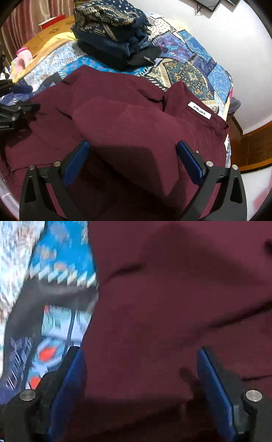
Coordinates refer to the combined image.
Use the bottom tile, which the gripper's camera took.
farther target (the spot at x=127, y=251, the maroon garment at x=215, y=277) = The spot at x=127, y=251
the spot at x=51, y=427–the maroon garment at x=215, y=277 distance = 0.145 m
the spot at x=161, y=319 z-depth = 0.158 m
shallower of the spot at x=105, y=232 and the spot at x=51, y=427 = The spot at x=51, y=427
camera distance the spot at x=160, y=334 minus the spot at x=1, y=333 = -0.048 m
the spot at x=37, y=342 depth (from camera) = 0.204 m
